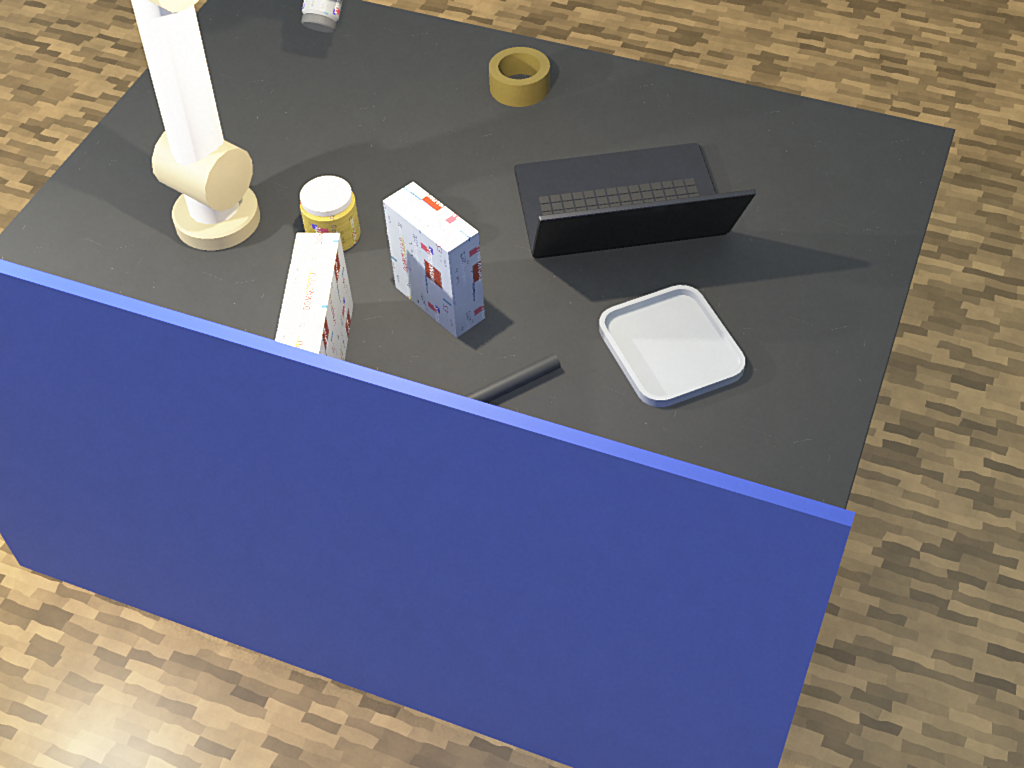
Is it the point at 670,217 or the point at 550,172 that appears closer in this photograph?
the point at 670,217

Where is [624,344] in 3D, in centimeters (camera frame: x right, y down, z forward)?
(17.1, -6.0, 202.3)

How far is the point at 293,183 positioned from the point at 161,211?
0.226 metres

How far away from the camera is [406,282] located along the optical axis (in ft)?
6.802

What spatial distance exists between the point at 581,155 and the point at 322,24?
19.20 inches

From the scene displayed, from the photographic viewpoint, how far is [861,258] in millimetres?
2123

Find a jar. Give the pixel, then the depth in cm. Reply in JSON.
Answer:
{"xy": [321, 14], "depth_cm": 216.6}

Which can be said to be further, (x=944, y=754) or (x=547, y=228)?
(x=944, y=754)

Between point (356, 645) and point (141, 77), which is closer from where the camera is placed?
point (356, 645)

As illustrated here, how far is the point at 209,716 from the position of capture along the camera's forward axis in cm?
235.6

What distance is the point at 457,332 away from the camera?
80.26 inches

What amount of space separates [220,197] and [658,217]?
69.2cm

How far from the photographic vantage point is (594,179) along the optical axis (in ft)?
7.354

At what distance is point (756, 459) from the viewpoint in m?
1.885

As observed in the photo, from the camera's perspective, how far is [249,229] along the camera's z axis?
2.188 metres

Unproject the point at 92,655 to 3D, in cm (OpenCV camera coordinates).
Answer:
(-77.0, 49.8, 244.0)

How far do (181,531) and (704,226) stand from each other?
3.192 ft

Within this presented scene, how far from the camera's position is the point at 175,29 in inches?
74.47
